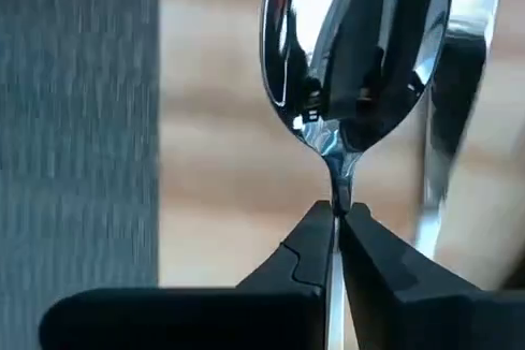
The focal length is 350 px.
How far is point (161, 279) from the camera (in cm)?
16.7
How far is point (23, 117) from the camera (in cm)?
12.3
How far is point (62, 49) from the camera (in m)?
0.112
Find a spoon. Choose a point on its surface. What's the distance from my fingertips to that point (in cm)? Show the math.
Where the fingertips would meet: pixel (338, 218), depth ~ 10.9 cm
Spoon: pixel (354, 15), depth ~ 9.3 cm
Ahead = object depth - fingertip depth = 9.3 - 10.9 = -1.6 cm
Right of the fingertips ~ 0.3 cm
Down from the fingertips ~ -5.7 cm
Straight-line distance = sqrt(ahead**2 + right**2 + down**2) = sqrt((-1.6)**2 + 0.3**2 + (-5.7)**2) = 5.9 cm
